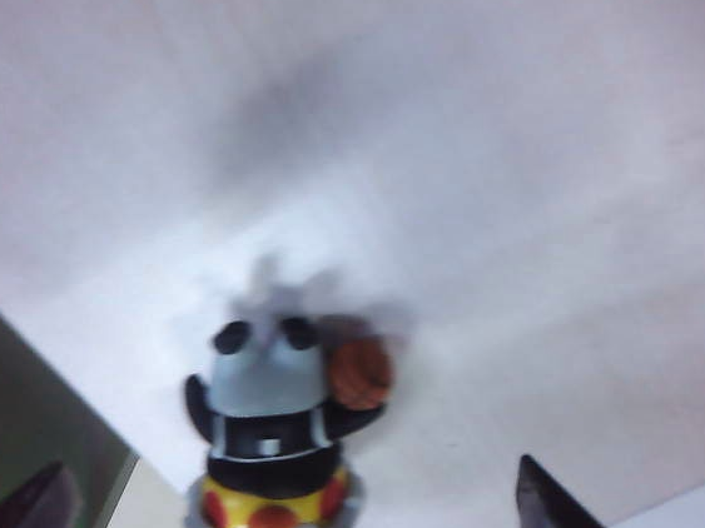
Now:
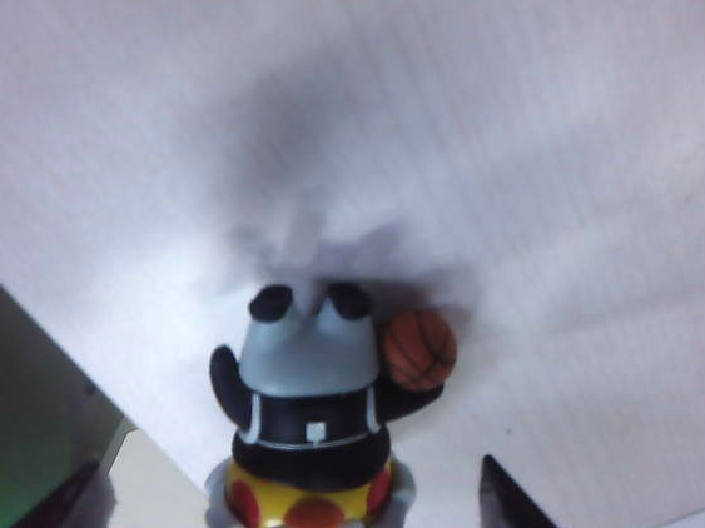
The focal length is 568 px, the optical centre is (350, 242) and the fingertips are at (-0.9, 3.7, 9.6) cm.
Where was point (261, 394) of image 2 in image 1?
[225, 416]
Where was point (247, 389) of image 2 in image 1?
[214, 412]
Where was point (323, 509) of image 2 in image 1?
[280, 514]
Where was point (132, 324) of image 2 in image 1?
[118, 357]
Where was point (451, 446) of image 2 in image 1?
[404, 458]
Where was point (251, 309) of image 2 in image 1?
[215, 343]
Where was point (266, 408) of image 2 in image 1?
[229, 427]
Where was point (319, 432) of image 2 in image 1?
[275, 447]
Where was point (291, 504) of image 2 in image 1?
[253, 510]
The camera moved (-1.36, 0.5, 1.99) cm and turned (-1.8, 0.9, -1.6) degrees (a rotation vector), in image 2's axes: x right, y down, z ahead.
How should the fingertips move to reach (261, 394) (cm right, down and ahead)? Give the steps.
Match in image 1: (225, 416)
Lens distortion: small
With the camera's turn undone = (225, 416) rotated by (1.8, -0.9, 1.6) degrees = (212, 394)
Parallax in x = 212 - 261 = -49 px
Pixels from centre = 212 - 350 = -138 px
Depth = (focal length * move right - pixels from centre * move ahead) / parallax = (568 * (-1.36) - (-138) * 1.99) / (-49) = (-772.48 - (-274.62)) / (-49) = -497.86 / (-49) = 10.2 cm
Right of the camera = (x - centre x) * depth / focal length = (261 - 350) * 10.2 / 568 = -1.6 cm
Down from the camera = (y - centre y) * depth / focal length = (394 - 242) * 10.2 / 568 = 2.7 cm
Offset = (right, down, depth) - fingertips = (-1.6, 2.7, 10.2) - (-0.9, 3.7, 9.6) = (-0.7, -1.0, 0.6) cm
Between the fingers? maybe
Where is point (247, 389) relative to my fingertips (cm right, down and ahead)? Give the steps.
Match in image 1: (214, 412)
Lens distortion: small
With the camera's turn undone = (214, 412) rotated by (1.8, -0.9, 1.6) degrees = (201, 389)
Parallax in x = 201 - 247 = -46 px
Pixels from centre = 201 - 350 = -149 px
Depth = (focal length * move right - pixels from centre * move ahead) / parallax = (568 * (-1.36) - (-149) * 1.99) / (-46) = (-772.48 - (-296.51)) / (-46) = -475.97 / (-46) = 10.3 cm
Right of the camera = (x - centre x) * depth / focal length = (247 - 350) * 10.3 / 568 = -1.9 cm
Down from the camera = (y - centre y) * depth / focal length = (389 - 242) * 10.3 / 568 = 2.7 cm
Offset = (right, down, depth) - fingertips = (-1.9, 2.7, 10.3) - (-0.9, 3.7, 9.6) = (-1.0, -1.0, 0.7) cm
Between the fingers? maybe
